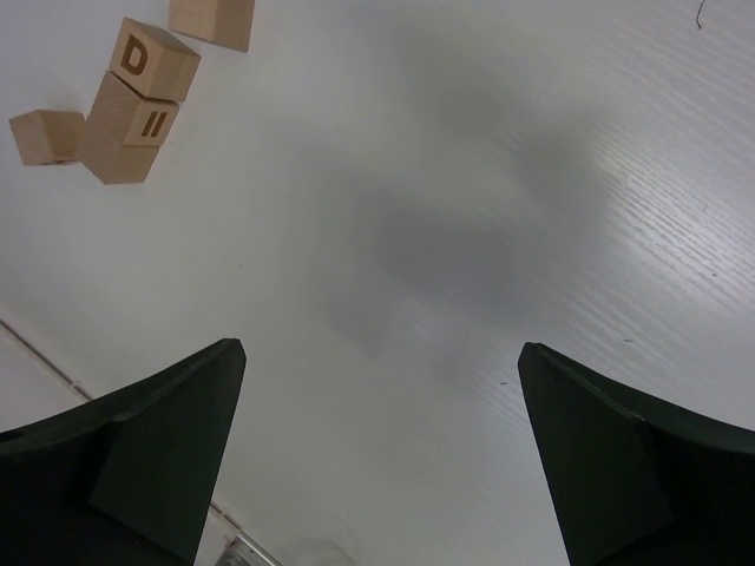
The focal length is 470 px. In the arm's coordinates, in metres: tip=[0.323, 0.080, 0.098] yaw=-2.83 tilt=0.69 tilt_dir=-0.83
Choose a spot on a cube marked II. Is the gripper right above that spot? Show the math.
Cube marked II: at (127, 124)
Going straight down, the gripper lands at: (448, 281)
Offset right in the picture ≈ -0.180 m
Offset up in the picture ≈ 0.086 m
Picture right, in the arm's axes = (cos(yaw), sin(yaw)) = (cos(-2.83), sin(-2.83)) = (-0.952, -0.307)
Picture up, in the arm's axes = (-sin(yaw), cos(yaw)) = (0.307, -0.952)
Move = offset right · picture right + offset up · picture up = -0.180 · (-0.952, -0.307) + 0.086 · (0.307, -0.952) = (0.198, -0.027) m
New position = tip + move = (0.323, 0.080) + (0.198, -0.027) = (0.521, 0.053) m
Distance to move = √(0.198² + (-0.027)²) = 0.200 m
Lined up (within 0.02 m)? 0.200 ≥ 0.02, so no
